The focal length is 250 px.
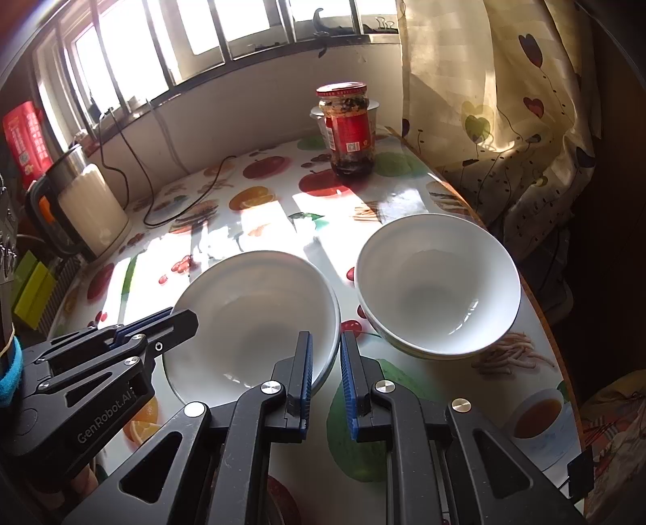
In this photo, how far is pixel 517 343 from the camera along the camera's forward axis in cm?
14.9

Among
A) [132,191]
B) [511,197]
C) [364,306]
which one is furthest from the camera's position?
[132,191]

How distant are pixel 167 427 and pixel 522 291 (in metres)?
0.263

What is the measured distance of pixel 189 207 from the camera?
386mm

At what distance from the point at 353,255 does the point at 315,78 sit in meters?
0.424

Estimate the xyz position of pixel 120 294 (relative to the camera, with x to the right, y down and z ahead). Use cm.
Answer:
(-30.2, 3.0, 28.0)

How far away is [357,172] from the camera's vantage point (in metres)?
0.326

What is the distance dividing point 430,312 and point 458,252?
5.1cm

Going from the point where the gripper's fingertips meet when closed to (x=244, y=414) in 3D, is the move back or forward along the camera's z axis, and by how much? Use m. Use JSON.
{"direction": "back", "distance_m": 0.066}

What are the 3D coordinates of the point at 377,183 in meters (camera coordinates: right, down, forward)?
(0.074, -0.123, 0.317)

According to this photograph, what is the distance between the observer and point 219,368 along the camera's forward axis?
0.147 metres

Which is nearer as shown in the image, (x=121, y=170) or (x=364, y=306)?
(x=364, y=306)

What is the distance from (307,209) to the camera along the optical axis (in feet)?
1.004

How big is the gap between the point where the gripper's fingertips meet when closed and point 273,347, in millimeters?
44

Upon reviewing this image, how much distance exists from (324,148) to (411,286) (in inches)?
14.17

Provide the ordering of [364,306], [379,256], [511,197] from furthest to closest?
[511,197] → [379,256] → [364,306]

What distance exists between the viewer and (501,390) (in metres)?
0.132

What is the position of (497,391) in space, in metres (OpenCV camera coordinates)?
(0.128, 0.086, 0.134)

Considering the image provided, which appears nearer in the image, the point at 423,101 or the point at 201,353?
the point at 201,353

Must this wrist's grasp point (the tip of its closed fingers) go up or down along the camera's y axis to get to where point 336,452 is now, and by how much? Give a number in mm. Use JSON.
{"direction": "down", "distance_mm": 83}

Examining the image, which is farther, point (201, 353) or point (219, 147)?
point (219, 147)

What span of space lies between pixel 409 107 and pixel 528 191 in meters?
0.274

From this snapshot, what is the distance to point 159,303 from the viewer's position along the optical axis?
0.827ft

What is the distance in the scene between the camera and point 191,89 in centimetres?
36.8

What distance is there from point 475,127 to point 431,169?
12.5 centimetres

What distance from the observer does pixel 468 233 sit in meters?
0.160

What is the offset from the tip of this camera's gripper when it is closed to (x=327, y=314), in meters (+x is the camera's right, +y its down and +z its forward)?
(0.001, -0.014, 0.011)
